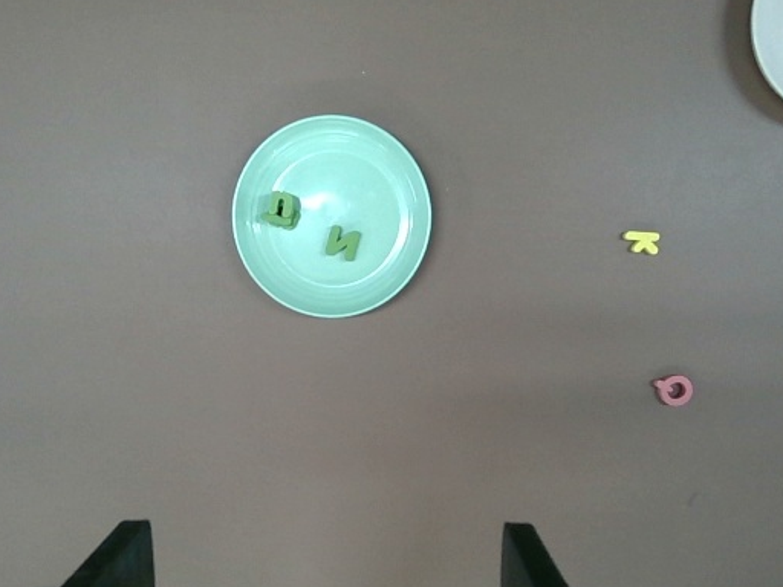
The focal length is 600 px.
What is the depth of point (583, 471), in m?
0.640
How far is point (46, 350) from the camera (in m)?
0.653
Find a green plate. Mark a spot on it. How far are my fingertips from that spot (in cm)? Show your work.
Where the fingertips would meet: pixel (327, 556), depth: about 16.4 cm
Green plate: pixel (357, 181), depth: about 60.3 cm
Ahead = object depth - fingertip depth = 60.3 - 16.4 = 43.9 cm
Right of the fingertips: about 0.3 cm
Down from the fingertips: about -21.6 cm
Straight-line distance = sqrt(ahead^2 + right^2 + down^2) = sqrt(43.9^2 + 0.3^2 + (-21.6)^2) = 48.9 cm
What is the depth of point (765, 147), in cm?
58.2
